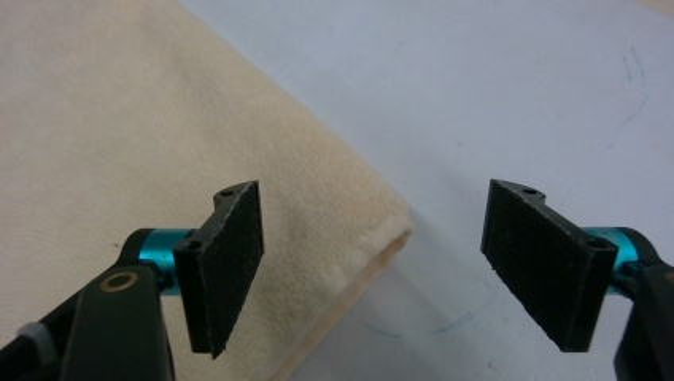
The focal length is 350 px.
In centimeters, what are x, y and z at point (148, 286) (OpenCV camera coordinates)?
(-3.3, 1.7, 6.1)

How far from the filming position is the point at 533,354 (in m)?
0.109

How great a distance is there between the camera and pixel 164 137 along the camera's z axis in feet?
0.493

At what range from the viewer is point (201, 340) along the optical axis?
2.66 inches

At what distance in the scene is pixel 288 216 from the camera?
10.3 centimetres

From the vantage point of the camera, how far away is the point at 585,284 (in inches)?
2.56

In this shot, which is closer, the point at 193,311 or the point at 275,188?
the point at 193,311

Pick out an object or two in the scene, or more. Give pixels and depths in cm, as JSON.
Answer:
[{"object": "towel", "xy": [120, 119], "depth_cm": 15.7}]

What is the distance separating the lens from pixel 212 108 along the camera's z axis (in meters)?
0.148

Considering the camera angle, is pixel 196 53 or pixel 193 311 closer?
pixel 193 311

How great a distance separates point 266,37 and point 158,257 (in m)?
0.141

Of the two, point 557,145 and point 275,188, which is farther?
point 557,145

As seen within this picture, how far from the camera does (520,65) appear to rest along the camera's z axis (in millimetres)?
157

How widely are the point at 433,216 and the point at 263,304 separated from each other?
7.1 centimetres

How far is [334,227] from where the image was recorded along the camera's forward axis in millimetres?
96

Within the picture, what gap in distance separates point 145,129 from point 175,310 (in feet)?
0.296

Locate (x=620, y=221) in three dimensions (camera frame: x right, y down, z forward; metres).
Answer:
(0.103, 0.011, 0.124)

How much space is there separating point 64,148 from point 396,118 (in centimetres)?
14.8
